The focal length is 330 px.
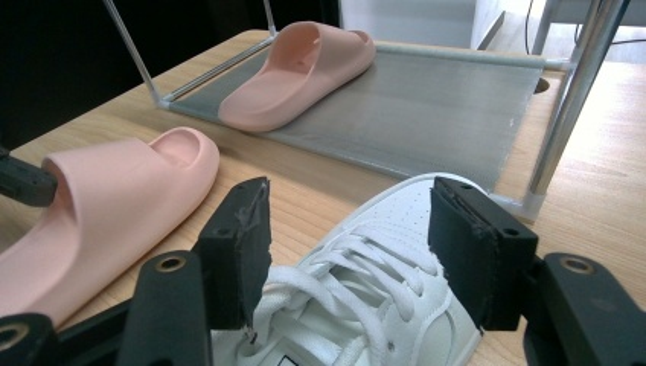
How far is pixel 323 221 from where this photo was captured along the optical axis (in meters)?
0.275

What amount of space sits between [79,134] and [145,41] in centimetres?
84.7

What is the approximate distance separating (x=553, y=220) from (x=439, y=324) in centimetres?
16.4

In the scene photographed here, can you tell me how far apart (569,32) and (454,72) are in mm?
1822

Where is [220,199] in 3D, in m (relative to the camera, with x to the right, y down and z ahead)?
(-0.097, 0.016, 0.315)

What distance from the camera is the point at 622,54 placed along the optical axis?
1.563 m

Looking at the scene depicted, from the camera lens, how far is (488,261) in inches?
2.81

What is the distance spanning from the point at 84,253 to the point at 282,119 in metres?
0.219

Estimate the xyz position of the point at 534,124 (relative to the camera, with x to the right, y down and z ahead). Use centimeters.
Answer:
(21.1, -5.8, 32.8)

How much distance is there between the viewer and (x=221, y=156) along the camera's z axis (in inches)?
14.44

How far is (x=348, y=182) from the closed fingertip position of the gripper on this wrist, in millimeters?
195

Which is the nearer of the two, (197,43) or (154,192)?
(154,192)

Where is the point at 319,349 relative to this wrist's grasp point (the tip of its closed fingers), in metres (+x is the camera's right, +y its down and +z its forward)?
(-0.010, 0.060, 0.020)

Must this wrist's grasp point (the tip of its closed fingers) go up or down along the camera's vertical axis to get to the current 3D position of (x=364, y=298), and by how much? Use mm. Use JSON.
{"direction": "down", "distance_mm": 43}

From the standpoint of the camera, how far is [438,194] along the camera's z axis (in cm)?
9.5

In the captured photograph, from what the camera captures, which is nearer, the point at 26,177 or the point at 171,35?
the point at 26,177

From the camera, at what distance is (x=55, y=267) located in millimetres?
258

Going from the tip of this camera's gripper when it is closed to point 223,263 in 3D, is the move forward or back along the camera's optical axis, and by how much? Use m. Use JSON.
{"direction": "back", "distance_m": 0.040}

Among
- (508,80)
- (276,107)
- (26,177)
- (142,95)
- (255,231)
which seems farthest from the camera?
(142,95)

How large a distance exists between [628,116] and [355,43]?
294 mm

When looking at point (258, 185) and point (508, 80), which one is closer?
point (258, 185)

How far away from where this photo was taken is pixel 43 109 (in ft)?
3.265

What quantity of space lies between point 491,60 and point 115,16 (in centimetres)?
47.5

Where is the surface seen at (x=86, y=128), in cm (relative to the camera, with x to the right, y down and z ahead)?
(-33.5, -7.6, 46.7)

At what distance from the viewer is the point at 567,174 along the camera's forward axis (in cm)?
27.3

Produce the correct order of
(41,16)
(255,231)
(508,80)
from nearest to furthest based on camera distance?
(255,231) → (508,80) → (41,16)

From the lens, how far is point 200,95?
487 mm
